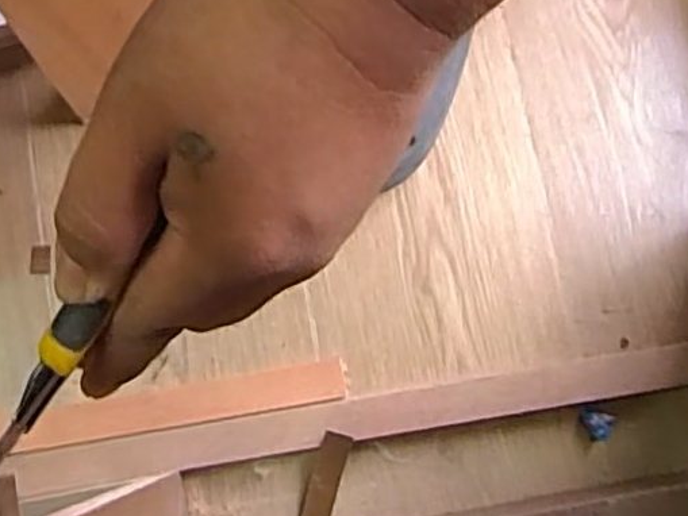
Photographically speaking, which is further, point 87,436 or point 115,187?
point 87,436

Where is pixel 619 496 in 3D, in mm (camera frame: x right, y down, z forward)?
(181, 157, 557)

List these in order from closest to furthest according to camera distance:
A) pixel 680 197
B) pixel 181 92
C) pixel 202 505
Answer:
pixel 181 92
pixel 202 505
pixel 680 197

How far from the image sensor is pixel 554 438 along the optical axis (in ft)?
2.074

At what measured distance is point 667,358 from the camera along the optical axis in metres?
0.647

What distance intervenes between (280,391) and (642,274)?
0.971 feet

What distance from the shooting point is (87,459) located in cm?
60.2

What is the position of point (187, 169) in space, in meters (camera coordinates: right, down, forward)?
(-0.037, -0.021, 0.194)

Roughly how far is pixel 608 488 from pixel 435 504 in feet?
0.404

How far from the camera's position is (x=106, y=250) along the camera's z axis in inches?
8.12

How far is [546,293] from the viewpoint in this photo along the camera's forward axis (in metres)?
0.656

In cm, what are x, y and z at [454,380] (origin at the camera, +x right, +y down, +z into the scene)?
(8.4, 9.3, 63.5)

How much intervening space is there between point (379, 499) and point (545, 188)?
276 millimetres

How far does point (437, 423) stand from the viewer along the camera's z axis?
2.044ft

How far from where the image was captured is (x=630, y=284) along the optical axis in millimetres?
660

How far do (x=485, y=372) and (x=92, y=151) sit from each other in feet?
1.578

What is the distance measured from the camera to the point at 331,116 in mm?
198

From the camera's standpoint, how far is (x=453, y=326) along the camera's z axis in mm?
645

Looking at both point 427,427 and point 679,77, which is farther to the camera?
point 679,77

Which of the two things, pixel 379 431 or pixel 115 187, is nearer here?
pixel 115 187

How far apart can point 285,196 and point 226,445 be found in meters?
0.441

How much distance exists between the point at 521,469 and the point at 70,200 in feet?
1.628

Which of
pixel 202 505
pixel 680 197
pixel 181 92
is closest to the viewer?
pixel 181 92
